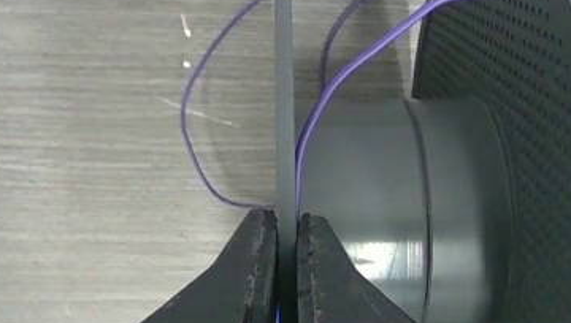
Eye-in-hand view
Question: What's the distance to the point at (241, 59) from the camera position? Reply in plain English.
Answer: That's 31.6 cm.

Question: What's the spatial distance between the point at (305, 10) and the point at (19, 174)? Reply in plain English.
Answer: It comes to 15.4 cm.

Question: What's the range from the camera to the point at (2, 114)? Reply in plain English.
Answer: Its depth is about 31.6 cm.

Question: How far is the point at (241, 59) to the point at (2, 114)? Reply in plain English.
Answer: Approximately 11.3 cm.

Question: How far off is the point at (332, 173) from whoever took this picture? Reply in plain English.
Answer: That's 19.0 cm.

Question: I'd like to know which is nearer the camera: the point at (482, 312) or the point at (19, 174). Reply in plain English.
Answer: The nearer one is the point at (482, 312).

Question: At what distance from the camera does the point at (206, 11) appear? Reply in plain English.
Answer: The point at (206, 11) sits about 31.1 cm away.

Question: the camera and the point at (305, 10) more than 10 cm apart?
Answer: Yes

